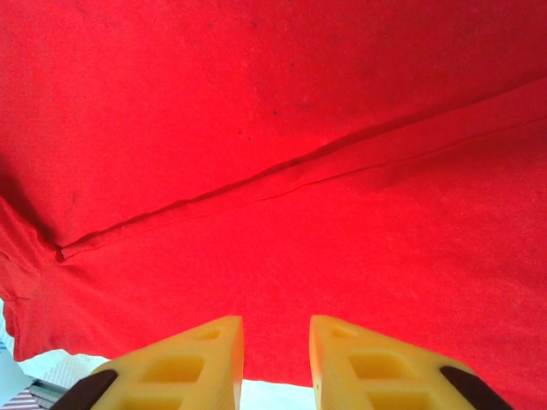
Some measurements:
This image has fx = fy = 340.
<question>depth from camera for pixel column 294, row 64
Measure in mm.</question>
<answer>The camera is 129 mm from pixel column 294, row 64.</answer>
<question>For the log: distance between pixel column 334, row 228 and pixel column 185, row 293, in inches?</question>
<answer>The distance is about 5.0 in.</answer>
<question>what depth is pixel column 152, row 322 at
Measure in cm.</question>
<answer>Depth: 27.0 cm.</answer>
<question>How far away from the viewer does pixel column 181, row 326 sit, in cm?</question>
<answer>Its depth is about 24.9 cm.</answer>
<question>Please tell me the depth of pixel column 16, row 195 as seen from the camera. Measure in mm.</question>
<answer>299 mm or so.</answer>
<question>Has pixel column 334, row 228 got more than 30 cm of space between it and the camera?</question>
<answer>no</answer>
